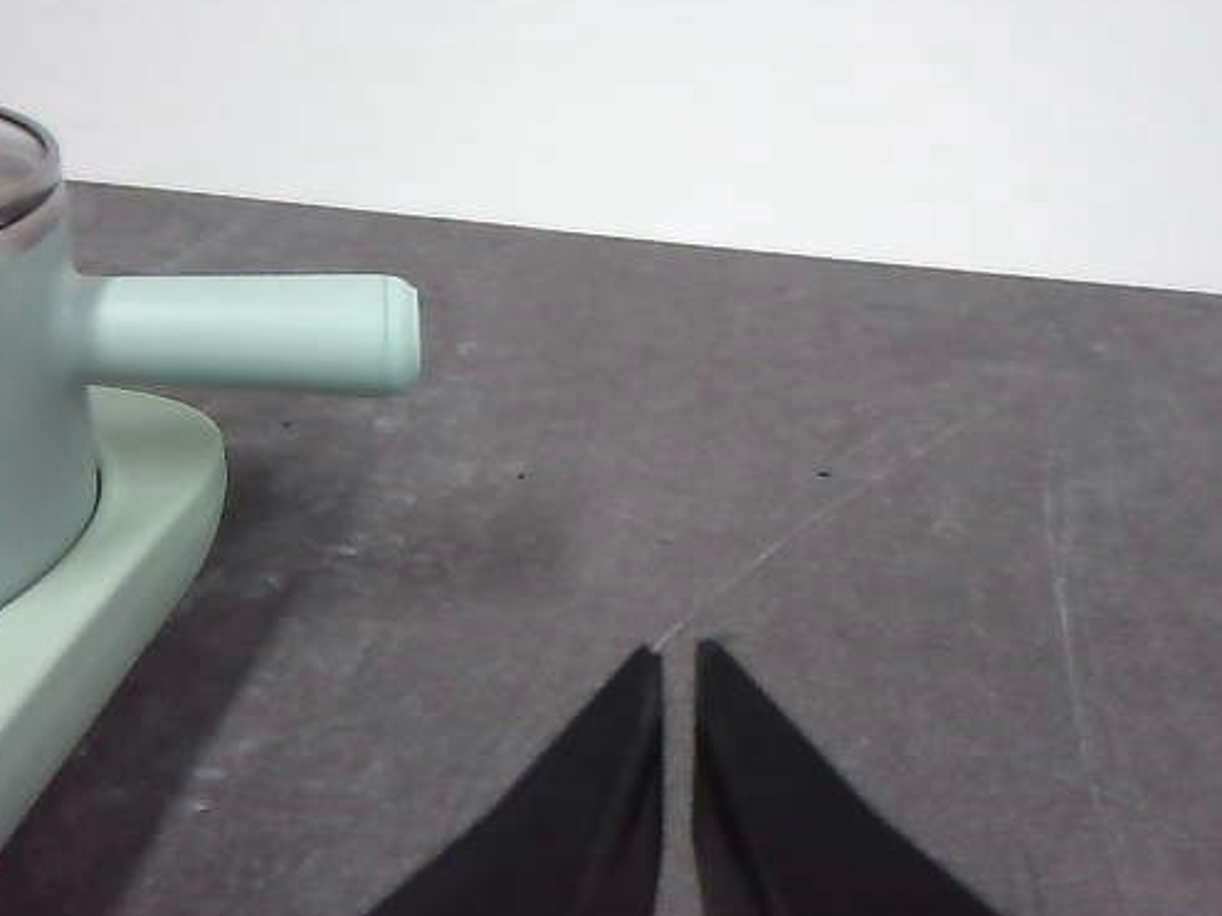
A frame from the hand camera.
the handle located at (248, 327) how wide roughly 0.028 m
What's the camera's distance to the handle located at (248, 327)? roughly 0.272 m
